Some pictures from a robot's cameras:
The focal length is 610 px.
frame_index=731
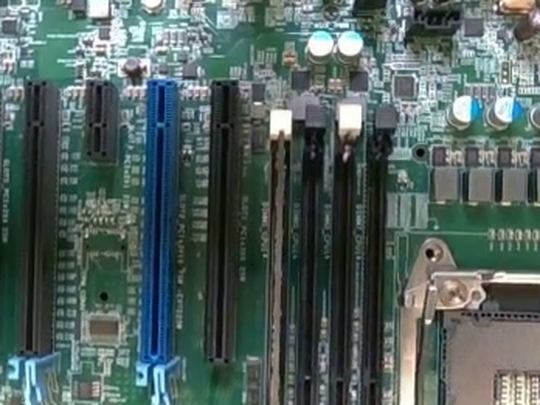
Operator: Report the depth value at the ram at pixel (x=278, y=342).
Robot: ~0.195 meters
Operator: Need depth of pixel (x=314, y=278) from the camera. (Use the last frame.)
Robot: ~0.196 meters
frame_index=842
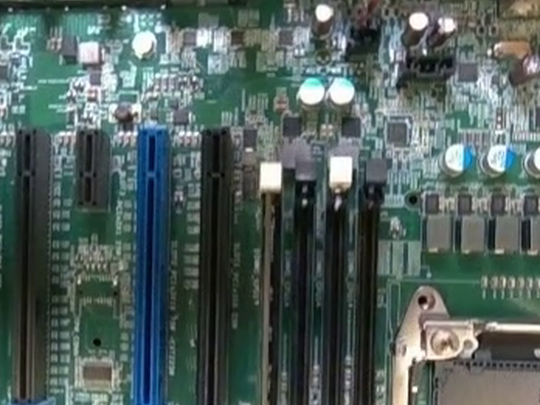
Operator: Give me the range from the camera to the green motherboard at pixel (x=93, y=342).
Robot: ~0.199 meters
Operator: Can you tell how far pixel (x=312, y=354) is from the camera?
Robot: ~0.195 meters
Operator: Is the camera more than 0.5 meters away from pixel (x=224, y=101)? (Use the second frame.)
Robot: no
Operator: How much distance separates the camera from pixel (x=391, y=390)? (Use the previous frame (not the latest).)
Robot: ~0.195 meters
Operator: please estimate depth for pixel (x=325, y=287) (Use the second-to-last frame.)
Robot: ~0.198 meters
